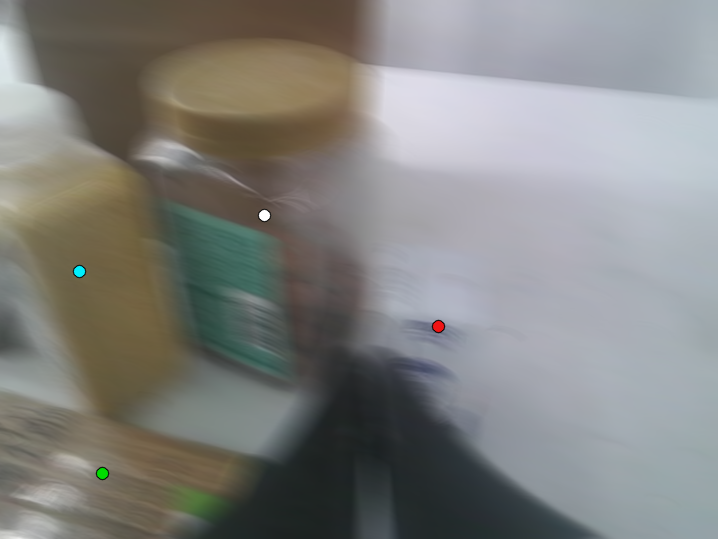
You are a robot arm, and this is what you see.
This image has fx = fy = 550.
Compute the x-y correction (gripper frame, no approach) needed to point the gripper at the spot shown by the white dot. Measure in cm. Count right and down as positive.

[-4.1, -0.1]

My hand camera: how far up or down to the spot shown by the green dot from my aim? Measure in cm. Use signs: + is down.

10.6

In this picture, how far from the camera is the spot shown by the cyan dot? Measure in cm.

23.6

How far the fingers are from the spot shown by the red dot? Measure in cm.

10.9

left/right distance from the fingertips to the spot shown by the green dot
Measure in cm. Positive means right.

-11.2

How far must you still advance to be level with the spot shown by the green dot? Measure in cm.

9.5

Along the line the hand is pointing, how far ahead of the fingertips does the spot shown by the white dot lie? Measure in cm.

13.1

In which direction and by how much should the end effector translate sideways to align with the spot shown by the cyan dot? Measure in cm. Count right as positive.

-11.8

